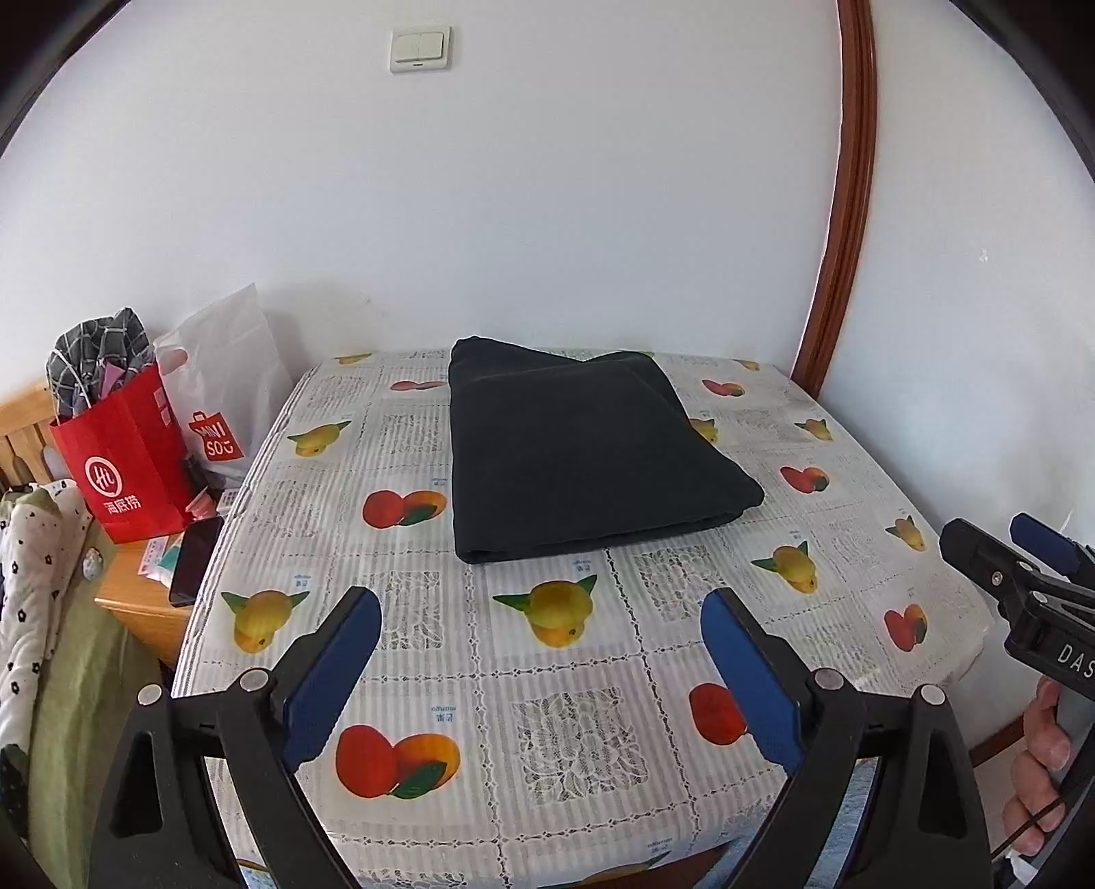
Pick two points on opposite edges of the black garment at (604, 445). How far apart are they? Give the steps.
Physical span ≈ 23.9 cm
Endpoints: (452, 451), (708, 442)
Span in pixels = √((708 − 452)² + (451 − 442)²) = 256 px
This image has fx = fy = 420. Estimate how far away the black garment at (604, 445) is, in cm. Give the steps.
Distance = focal length × physical span / span in pixels = 420 × 23.9 / 256 = 39.2 cm
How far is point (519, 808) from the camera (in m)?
0.189
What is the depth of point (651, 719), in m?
0.240
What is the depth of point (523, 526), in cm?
32.6
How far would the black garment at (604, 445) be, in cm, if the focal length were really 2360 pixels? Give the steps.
Distance = focal length × physical span / span in pixels = 2360 × 23.9 / 256 = 220.3 cm
